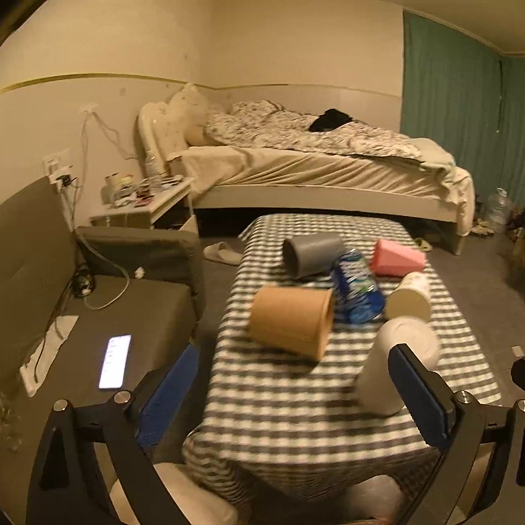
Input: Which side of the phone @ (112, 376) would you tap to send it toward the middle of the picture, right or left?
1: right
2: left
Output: 2
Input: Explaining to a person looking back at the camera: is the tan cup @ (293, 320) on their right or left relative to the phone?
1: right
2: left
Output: 2
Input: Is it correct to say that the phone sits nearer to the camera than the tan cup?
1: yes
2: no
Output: 2
